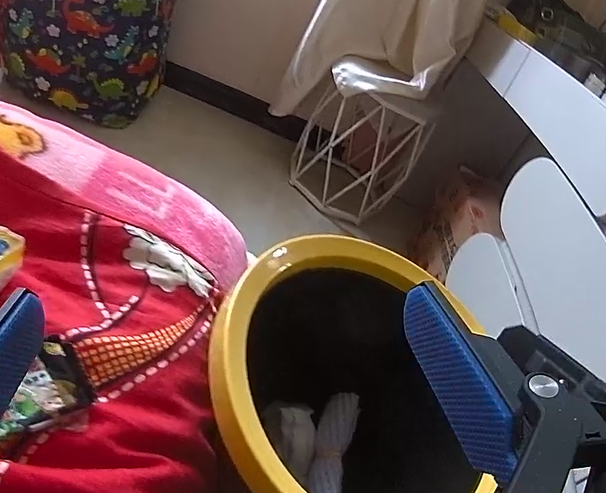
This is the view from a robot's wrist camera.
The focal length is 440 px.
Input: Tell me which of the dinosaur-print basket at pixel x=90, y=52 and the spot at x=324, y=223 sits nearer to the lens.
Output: dinosaur-print basket at pixel x=90, y=52
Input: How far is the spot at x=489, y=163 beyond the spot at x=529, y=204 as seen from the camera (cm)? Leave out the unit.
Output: 72.6
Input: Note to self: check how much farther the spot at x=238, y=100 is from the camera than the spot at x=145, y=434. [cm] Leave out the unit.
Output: 127.6
